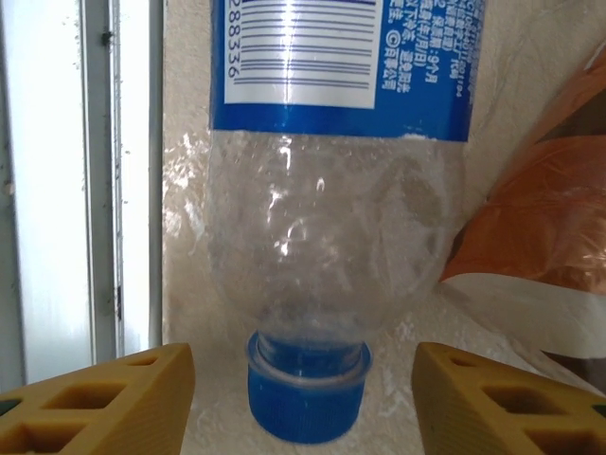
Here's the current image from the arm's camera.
Operator: Say which is more distant from the camera: the surface at 599,224 or the surface at 195,69.
Robot: surface at 195,69
Operator: Say which is more distant from the camera: the surface at 76,100 or the surface at 576,251.
Robot: surface at 76,100
Operator: Say which is more distant from the camera: the surface at 190,373 or the surface at 148,429.
Robot: surface at 190,373
Operator: Estimate, in the real 3D scene, the distance from the surface at 76,100 to the surface at 576,251. In cm, please.
Robot: 12.7
